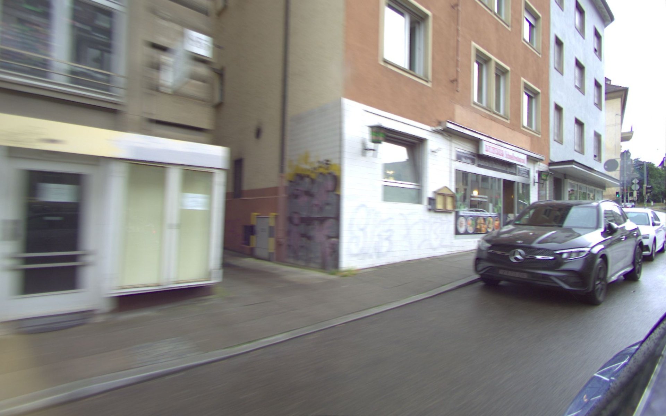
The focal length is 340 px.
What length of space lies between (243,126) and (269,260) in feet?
14.2

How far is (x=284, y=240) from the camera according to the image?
8.70 metres

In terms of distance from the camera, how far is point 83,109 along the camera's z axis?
430 cm

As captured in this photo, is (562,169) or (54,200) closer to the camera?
(54,200)

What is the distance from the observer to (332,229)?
7340 millimetres

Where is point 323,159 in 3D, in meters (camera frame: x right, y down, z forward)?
(-0.11, -0.95, 7.64)

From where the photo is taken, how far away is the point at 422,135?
9061mm

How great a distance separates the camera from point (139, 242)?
4655mm

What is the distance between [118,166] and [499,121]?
1171 centimetres

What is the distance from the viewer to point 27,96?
3.95 meters

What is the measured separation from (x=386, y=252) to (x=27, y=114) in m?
6.63

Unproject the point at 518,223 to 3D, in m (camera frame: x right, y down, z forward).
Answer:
(3.89, 0.37, 7.04)

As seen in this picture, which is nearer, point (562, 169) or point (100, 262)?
point (100, 262)

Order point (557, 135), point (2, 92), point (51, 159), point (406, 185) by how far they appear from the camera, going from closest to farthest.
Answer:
point (2, 92) → point (51, 159) → point (406, 185) → point (557, 135)

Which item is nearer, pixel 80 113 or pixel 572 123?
pixel 80 113

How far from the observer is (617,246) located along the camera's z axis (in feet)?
19.5

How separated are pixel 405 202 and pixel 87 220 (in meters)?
6.45

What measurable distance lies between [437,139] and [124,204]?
7727 mm

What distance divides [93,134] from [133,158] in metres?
0.48

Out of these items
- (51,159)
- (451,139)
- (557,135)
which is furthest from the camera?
(557,135)

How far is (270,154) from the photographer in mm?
9436

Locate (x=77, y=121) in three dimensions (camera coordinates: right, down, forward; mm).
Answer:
(-3112, -989, 4263)

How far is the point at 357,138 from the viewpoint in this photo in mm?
7460
